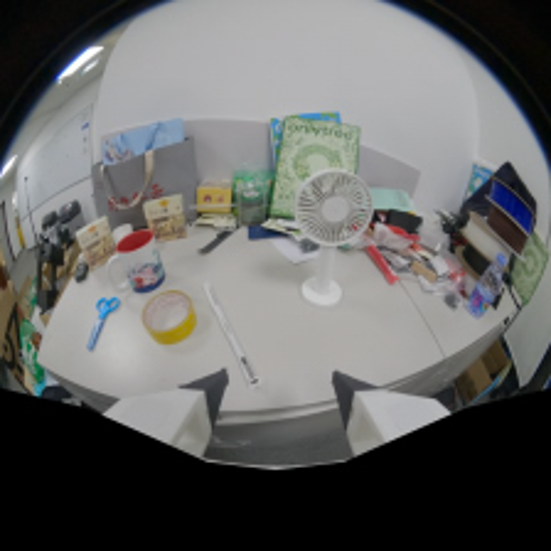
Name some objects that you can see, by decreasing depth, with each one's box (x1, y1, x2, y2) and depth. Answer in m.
1. yellow box: [197, 187, 231, 214]; 0.536 m
2. black knife: [199, 231, 234, 253]; 0.505 m
3. green plastic container: [231, 170, 273, 226]; 0.501 m
4. small beige box: [143, 194, 187, 241]; 0.455 m
5. gray paper bag: [91, 138, 199, 229]; 0.413 m
6. yellow tape roll: [143, 290, 197, 344]; 0.319 m
7. red and white mug: [108, 229, 165, 293]; 0.307 m
8. blue scissors: [89, 298, 121, 352]; 0.304 m
9. white desk fan: [295, 170, 374, 305]; 0.259 m
10. white stick: [204, 283, 261, 386]; 0.246 m

